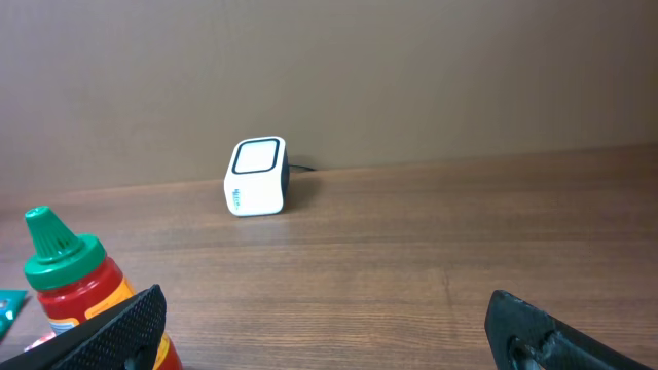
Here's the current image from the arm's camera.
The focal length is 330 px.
Query: How far does pixel (232, 174) lie from the point of view of this shot? I need it in mm.
Result: ~517 millimeters
Query: For the log: distance between pixel (85, 44) and pixel (232, 174)? I need it in mm.
Result: ~367 millimeters
Query: Going by depth from the camera, is pixel (339, 297) the nearer one relative to pixel (85, 44)? Reply YES or NO.
Result: YES
Query: How far away from the viewer does pixel (604, 350) sit? I need it in mm.
Result: ~61 millimeters
Query: Could you work out the distance between pixel (604, 350) and pixel (137, 142)? I need it in mm.
Result: ~744 millimeters
Query: Pixel (458, 251): more than 200 millimeters from the lens or not? Reply YES or NO.
Result: YES
Query: Quick sanity check: pixel (151, 185) more than 300 millimeters out from the camera? Reply YES or NO.
Result: YES
Query: Along the viewing direction, how far away is pixel (137, 142)? I need it in mm.
Result: ~660 millimeters
